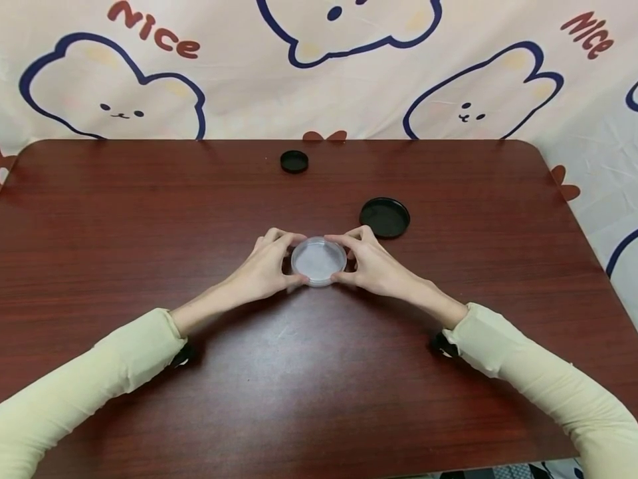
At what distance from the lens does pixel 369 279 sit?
40.2 cm

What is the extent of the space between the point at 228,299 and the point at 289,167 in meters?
0.315

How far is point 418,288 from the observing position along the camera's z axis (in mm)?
375

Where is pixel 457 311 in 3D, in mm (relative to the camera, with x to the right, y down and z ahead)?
(160, 92, 366)

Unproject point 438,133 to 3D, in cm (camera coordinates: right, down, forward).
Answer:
(24.3, -23.7, 64.1)

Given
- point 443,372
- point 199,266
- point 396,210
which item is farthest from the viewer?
point 396,210

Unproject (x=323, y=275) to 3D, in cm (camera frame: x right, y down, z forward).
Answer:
(0.7, 6.2, 49.8)

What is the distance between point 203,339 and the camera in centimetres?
43.7

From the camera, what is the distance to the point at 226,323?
0.452 meters

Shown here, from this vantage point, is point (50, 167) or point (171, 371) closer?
point (171, 371)

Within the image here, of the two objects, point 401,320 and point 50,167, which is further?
point 50,167

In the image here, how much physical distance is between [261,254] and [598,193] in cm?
58.3

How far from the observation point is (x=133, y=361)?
12.23 inches

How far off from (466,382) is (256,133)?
579 millimetres

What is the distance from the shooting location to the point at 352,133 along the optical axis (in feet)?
2.055

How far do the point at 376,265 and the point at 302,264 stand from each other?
0.138 metres

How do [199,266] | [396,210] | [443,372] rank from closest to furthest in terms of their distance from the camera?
[443,372] < [199,266] < [396,210]

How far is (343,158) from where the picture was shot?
2.041 feet

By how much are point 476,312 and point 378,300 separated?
15.5 cm

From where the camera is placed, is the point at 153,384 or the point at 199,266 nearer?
the point at 153,384

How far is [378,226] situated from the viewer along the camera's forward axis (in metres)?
0.536

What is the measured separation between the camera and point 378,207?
0.544 metres

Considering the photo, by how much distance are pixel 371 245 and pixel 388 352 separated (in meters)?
0.171
